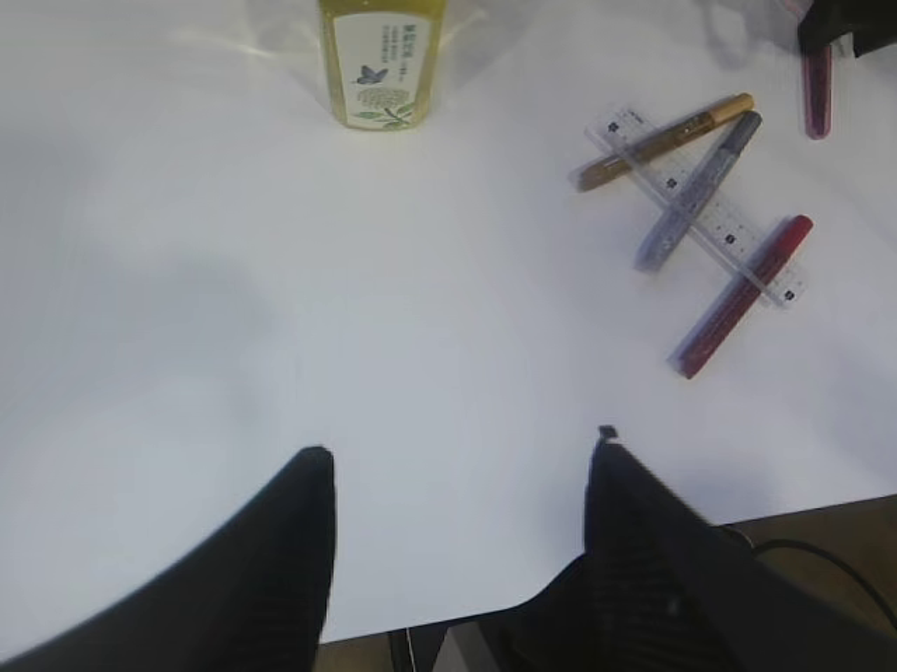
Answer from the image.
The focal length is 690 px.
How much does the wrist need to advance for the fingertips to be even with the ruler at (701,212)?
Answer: ~338 millimeters
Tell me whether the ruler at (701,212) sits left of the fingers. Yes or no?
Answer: no
